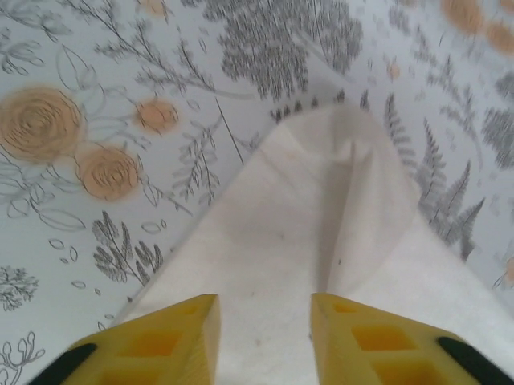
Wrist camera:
If a tag for the gripper must sit beside it facing away from the orange rose near x=42, y=120, should it go on the gripper's left or right side? right
After turning this image 90 degrees to the right, is the orange rose near x=42, y=120 in the bottom or top half? top
